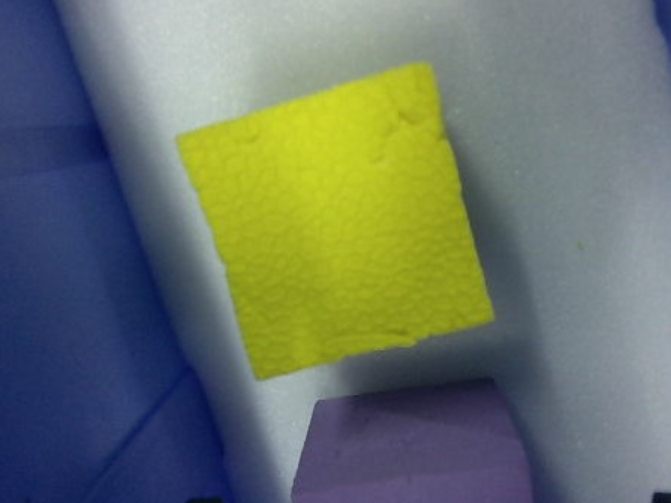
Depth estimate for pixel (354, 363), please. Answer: 8.7 inches
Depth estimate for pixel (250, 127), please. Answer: 5.8 inches
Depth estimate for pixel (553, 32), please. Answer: 7.8 inches
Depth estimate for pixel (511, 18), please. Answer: 7.8 inches
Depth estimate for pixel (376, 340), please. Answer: 6.0 inches
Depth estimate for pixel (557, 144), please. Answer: 8.0 inches
